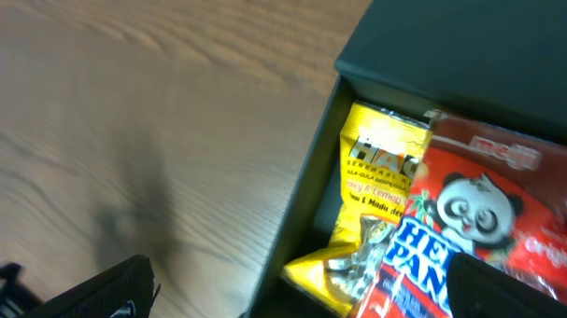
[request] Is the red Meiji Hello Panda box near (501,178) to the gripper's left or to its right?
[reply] Right.
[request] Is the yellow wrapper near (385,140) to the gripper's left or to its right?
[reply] Right.
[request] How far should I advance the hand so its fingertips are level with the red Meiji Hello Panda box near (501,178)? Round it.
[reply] 5 cm.
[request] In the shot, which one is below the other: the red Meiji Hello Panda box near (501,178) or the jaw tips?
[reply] The jaw tips.
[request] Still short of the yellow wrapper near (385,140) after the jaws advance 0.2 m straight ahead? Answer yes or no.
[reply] No.
